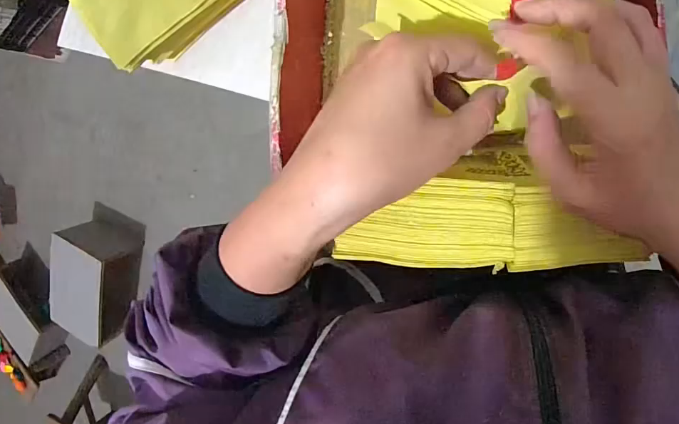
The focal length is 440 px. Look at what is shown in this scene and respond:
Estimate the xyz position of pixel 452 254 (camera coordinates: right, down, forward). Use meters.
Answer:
(0.070, 0.027, 0.266)

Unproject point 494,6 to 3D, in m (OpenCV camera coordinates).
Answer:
(0.092, -0.130, 0.240)

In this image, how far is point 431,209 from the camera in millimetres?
264

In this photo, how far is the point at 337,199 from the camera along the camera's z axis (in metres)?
0.20

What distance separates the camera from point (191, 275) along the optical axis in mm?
252

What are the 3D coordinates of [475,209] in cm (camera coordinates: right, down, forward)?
(8.3, -0.1, 25.8)

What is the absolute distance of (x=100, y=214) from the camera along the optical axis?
1.32m

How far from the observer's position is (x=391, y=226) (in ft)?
0.89

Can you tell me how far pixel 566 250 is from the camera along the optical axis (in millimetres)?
248

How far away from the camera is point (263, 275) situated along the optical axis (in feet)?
0.73

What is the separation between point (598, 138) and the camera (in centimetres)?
17.4

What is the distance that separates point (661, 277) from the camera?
0.24 m
